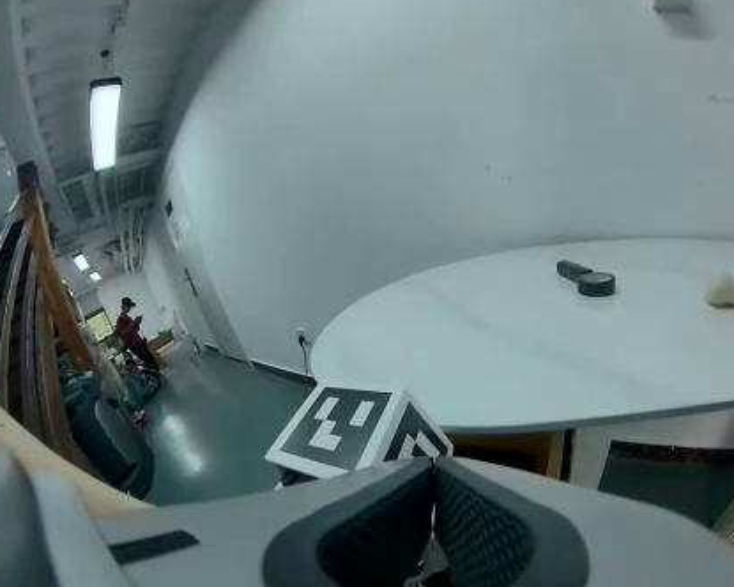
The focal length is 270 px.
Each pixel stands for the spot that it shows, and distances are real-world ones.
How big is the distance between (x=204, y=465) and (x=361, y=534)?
2113mm

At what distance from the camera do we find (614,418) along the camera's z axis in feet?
0.36

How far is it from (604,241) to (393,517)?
2.304 ft

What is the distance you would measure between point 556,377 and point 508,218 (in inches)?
23.00

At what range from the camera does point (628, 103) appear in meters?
0.34

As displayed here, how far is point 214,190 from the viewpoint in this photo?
1811mm

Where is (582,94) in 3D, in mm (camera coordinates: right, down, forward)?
(449, -475, 409)

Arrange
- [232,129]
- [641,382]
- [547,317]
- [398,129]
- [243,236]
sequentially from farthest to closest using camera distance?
1. [243,236]
2. [232,129]
3. [398,129]
4. [547,317]
5. [641,382]

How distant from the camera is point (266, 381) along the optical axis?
7.651 feet

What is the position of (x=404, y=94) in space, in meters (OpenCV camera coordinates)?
(0.082, -0.596, 0.711)

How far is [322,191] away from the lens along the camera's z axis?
1080mm

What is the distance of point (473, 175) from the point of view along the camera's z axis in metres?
0.66

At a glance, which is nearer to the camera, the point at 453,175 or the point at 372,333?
the point at 372,333

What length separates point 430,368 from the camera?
0.788 feet

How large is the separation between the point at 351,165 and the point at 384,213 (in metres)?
0.22

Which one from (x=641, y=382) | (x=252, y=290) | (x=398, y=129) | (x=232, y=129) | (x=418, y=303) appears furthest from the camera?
(x=252, y=290)

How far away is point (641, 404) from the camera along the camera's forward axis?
0.10m

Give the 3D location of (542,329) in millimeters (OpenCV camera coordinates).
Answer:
(178, 35, 233)

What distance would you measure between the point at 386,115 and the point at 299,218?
2.040 feet

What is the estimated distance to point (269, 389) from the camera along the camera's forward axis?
2149mm

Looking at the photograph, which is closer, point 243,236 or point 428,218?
point 428,218

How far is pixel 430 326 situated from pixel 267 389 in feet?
7.17
